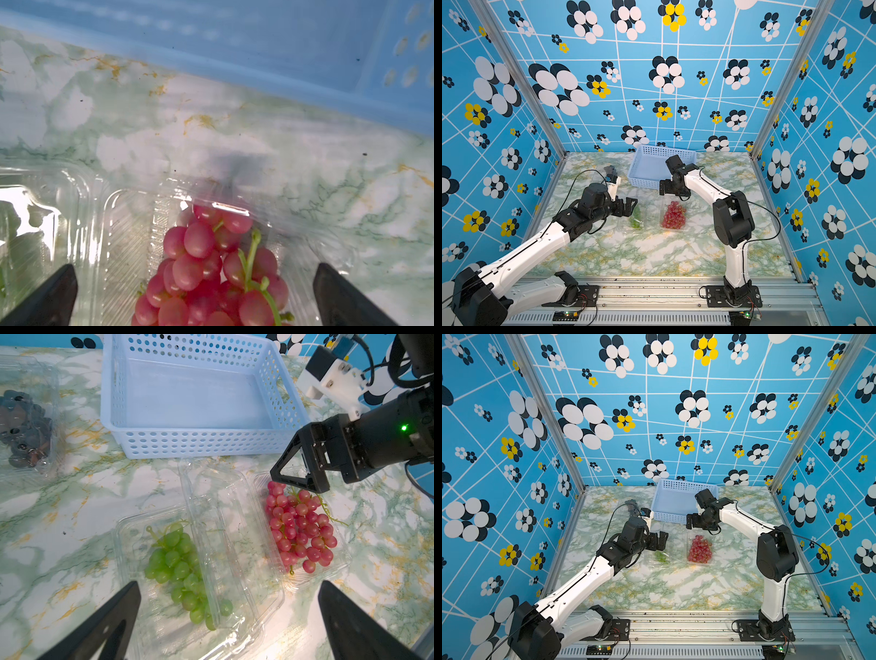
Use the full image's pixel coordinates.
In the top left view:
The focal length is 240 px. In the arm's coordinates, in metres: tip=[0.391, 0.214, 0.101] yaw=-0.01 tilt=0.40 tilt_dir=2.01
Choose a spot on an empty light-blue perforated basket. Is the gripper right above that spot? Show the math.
Empty light-blue perforated basket: at (242, 1)
Going straight down, the gripper lands at: (205, 220)
Offset right in the image ~ 0.019 m
Offset up in the image ~ 0.125 m
Image right, in the arm's axes = (cos(yaw), sin(yaw)) = (cos(-0.01), sin(-0.01)) = (1.000, -0.010)
Image up, in the arm's axes = (-sin(yaw), cos(yaw)) = (0.010, 1.000)
Move = offset right * image right + offset up * image up = 0.019 * (1.000, -0.010) + 0.125 * (0.010, 1.000) = (0.020, 0.125) m
Goal = tip + move = (0.391, 0.214) + (0.020, 0.125) = (0.411, 0.339) m
Distance to move = sqrt(0.020**2 + 0.125**2) = 0.127 m
Lined up (within 0.02 m)? 0.127 >= 0.02, so no
